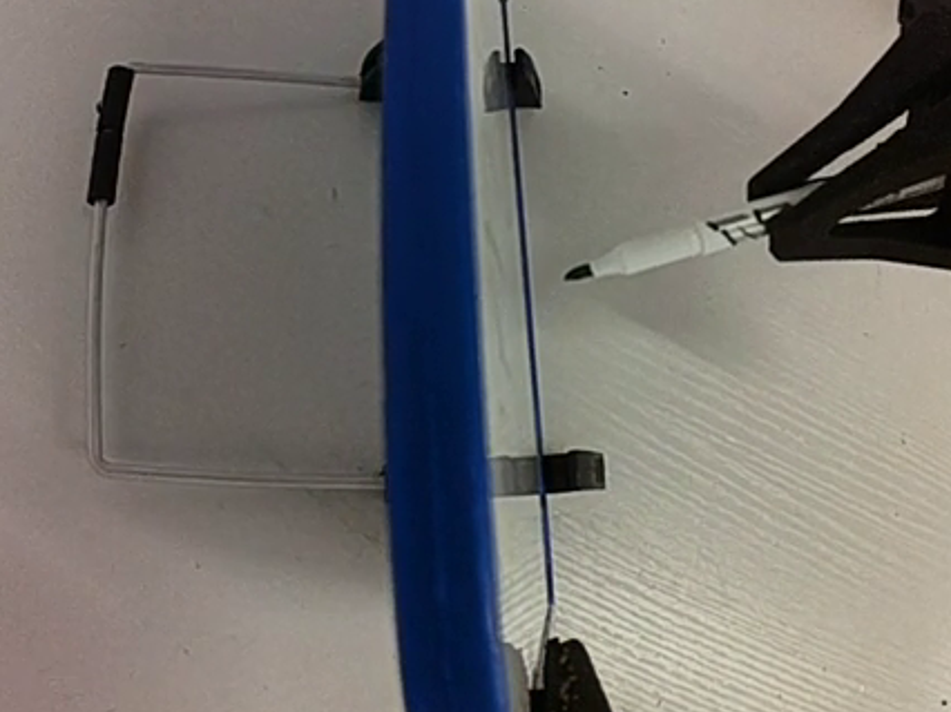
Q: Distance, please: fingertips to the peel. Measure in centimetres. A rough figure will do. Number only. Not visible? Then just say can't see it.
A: can't see it
Q: I need to line up with the marker at <673, 242>. How far sideways in centimetres? A rough figure will do. Not visible? Then just say can't see it.
A: 4 to the right
